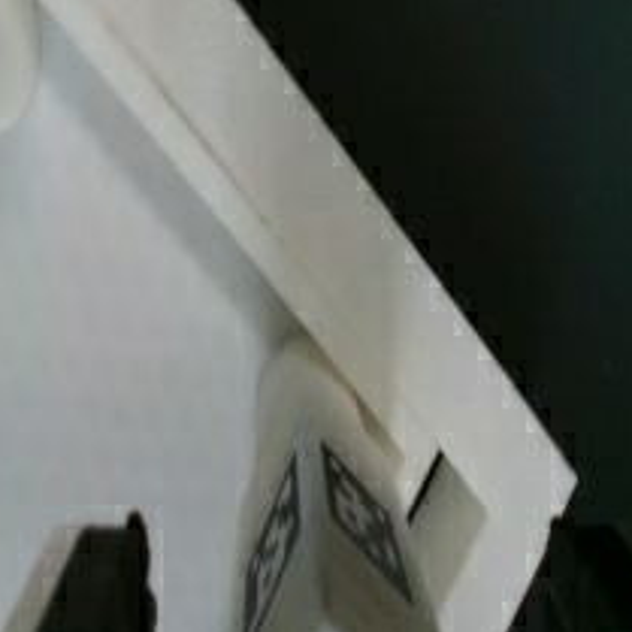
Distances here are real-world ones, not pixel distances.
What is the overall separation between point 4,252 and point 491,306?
152 millimetres

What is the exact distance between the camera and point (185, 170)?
0.116 m

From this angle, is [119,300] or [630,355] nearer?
[119,300]

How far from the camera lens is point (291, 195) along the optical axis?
0.392 feet

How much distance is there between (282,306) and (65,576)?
86 millimetres

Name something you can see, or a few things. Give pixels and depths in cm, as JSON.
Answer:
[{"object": "corner leg", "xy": [334, 533], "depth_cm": 8.5}]

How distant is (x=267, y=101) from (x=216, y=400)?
0.061 metres

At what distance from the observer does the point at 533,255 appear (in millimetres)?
158

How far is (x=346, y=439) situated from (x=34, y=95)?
103 mm

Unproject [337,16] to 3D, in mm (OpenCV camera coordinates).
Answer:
(6, -50, 142)

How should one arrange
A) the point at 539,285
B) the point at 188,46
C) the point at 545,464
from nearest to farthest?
the point at 188,46 < the point at 545,464 < the point at 539,285

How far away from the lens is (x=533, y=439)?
0.136 metres

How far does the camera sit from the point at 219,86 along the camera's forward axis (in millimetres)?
114

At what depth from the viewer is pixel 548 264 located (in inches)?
6.28

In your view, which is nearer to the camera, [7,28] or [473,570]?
[7,28]

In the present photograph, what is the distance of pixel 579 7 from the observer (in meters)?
0.148

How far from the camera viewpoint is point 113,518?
0.155 meters

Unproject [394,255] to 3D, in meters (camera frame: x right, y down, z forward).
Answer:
(0.020, -0.009, 0.124)
